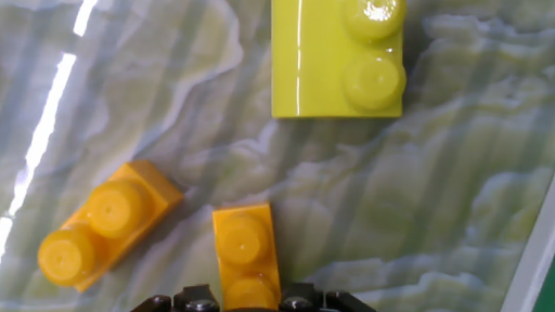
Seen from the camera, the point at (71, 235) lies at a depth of 22.1 cm.
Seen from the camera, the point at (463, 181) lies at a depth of 27.4 cm.
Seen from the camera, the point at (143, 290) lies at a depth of 27.9 cm.
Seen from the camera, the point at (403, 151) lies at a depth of 27.4 cm.
